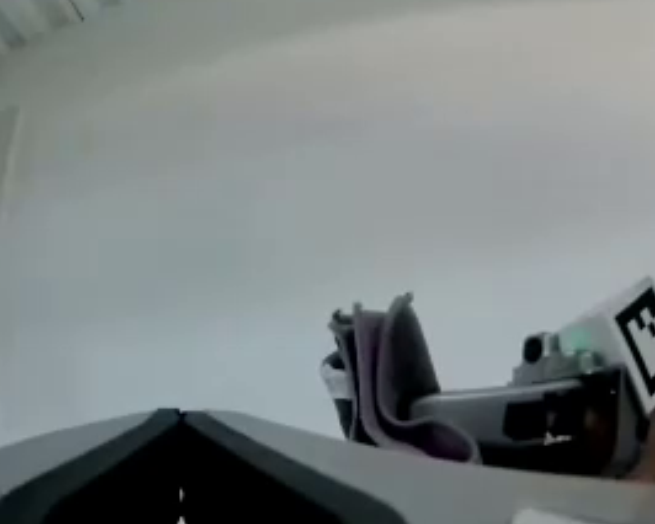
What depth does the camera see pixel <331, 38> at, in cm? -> approx. 105.7 centimeters
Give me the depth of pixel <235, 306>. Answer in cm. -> approx. 78.0 centimeters
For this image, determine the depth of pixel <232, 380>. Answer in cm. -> approx. 73.0 centimeters
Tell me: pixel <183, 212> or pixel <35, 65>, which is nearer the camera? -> pixel <183, 212>
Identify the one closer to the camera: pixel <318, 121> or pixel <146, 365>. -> pixel <146, 365>
